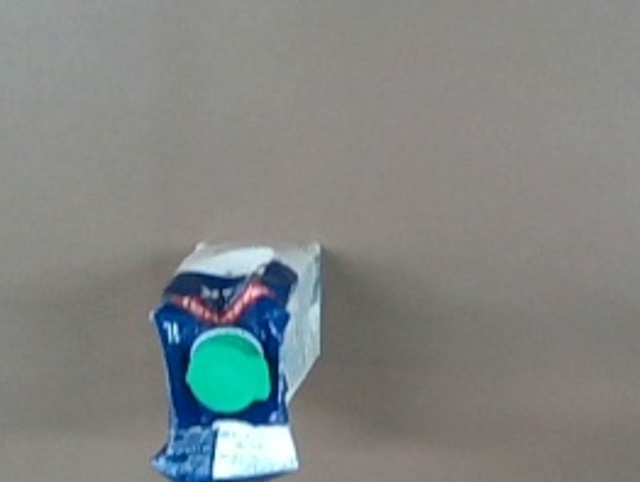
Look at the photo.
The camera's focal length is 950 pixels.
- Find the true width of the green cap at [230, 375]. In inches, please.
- 1.3 inches
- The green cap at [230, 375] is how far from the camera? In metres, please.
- 0.398 metres
